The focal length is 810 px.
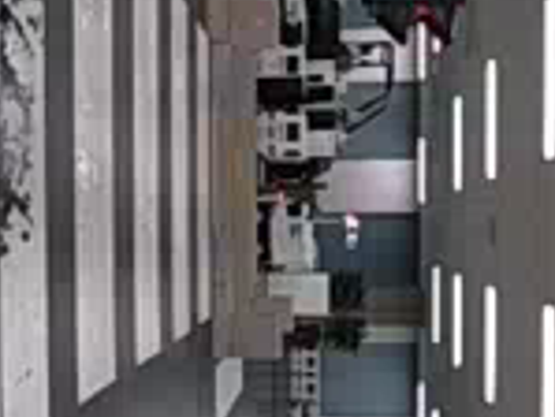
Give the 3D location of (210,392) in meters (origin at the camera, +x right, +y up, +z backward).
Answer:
(-0.542, -1.468, -6.323)

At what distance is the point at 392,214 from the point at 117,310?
346.84 inches

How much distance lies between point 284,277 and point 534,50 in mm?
4805

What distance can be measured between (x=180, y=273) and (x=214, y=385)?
69.16 inches

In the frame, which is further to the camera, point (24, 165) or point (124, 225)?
point (124, 225)

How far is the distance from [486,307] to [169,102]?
5.227m

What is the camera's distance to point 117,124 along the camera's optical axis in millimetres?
3761

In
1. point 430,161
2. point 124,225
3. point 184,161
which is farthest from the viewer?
point 430,161

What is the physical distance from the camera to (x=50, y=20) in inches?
114.50

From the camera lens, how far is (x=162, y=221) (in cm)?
471.5

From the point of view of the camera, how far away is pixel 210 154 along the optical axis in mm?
6448

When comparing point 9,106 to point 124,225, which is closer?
point 9,106

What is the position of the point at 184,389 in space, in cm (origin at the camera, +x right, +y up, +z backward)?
(-62.4, -120.0, -526.6)

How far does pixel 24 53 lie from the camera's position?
8.708ft

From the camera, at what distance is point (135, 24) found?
4178 mm

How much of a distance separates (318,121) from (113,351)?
651.5 centimetres

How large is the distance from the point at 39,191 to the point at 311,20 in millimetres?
7446

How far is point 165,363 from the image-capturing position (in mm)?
4745

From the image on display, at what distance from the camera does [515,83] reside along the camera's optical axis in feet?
25.180

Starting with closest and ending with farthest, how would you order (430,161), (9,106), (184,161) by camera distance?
1. (9,106)
2. (184,161)
3. (430,161)

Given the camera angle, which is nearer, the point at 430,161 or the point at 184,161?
the point at 184,161

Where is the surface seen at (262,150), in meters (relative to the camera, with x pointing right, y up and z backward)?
(-0.193, 0.647, -9.357)

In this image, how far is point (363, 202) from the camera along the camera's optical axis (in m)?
12.227
